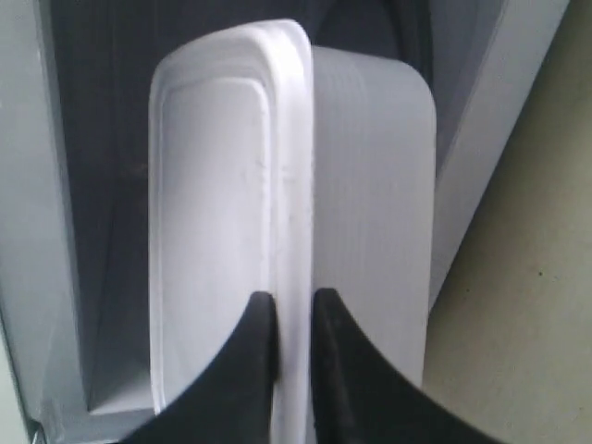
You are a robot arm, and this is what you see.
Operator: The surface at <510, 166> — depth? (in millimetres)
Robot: approx. 257 millimetres
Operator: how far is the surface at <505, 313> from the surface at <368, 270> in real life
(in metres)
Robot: approx. 0.163 metres
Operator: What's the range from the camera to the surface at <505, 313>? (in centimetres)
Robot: approx. 26.0 centimetres
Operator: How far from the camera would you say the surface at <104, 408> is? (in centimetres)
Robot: approx. 26.7 centimetres
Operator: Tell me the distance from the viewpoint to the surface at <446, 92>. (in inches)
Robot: approx. 9.0 inches
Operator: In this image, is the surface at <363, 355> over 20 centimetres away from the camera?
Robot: no
